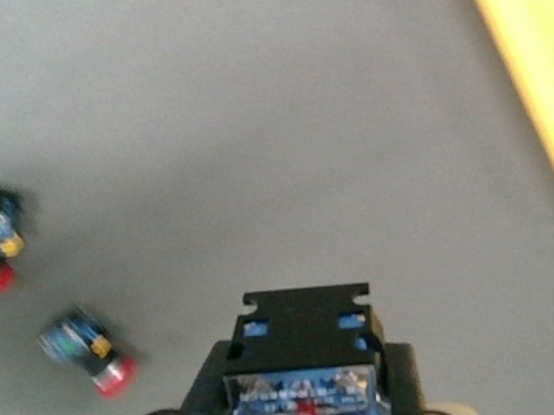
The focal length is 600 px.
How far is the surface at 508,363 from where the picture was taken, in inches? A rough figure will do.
21 in

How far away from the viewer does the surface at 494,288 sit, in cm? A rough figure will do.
49 cm

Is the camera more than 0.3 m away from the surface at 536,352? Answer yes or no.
yes

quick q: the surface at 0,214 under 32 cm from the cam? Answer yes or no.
no

